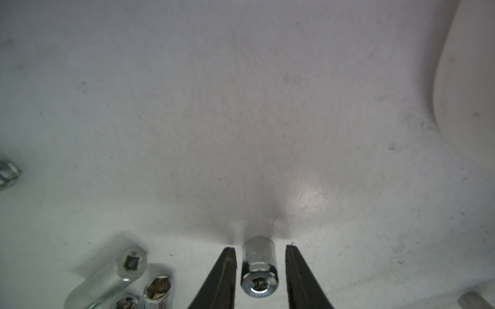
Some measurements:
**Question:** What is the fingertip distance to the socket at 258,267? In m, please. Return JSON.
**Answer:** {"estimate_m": 0.009}

